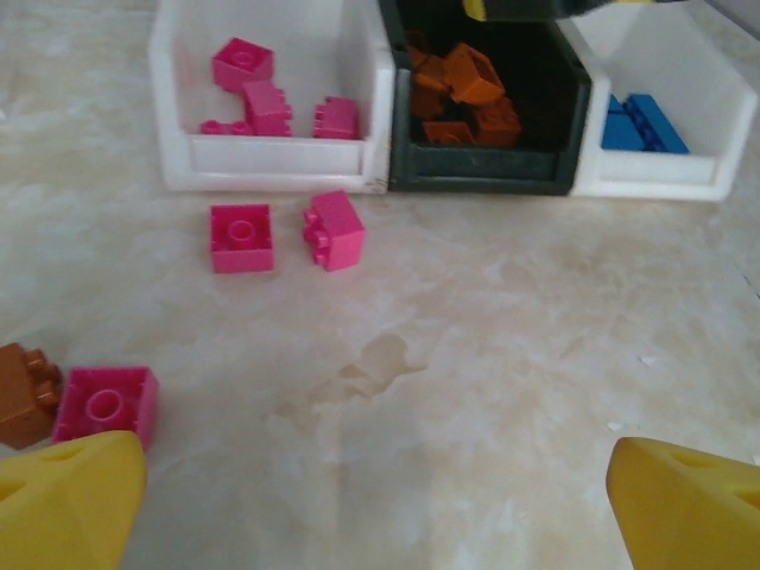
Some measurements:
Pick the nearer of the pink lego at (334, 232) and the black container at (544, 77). The pink lego
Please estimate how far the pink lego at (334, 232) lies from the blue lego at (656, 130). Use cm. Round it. 26 cm
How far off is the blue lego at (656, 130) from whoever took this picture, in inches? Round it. 13 in
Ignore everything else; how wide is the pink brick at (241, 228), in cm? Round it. 3 cm
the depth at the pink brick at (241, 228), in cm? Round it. 25 cm
